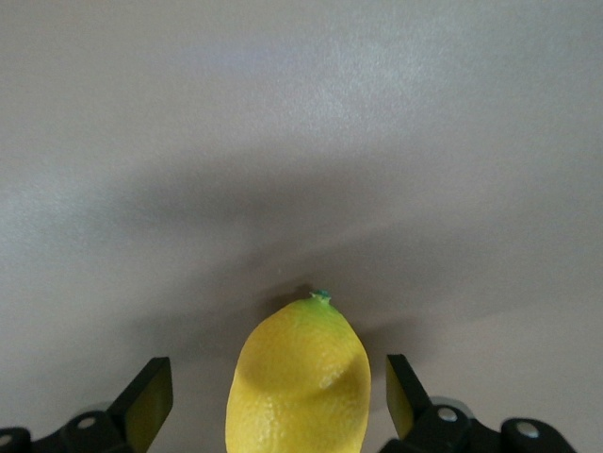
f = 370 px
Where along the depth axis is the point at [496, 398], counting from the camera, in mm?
199 millimetres
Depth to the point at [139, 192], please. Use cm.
17.5 centimetres
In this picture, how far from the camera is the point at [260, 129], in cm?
16.7 centimetres
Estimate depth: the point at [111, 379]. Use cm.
20.0 centimetres
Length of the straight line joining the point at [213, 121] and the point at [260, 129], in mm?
22 millimetres
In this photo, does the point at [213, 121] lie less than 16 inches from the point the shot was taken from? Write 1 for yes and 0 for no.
1
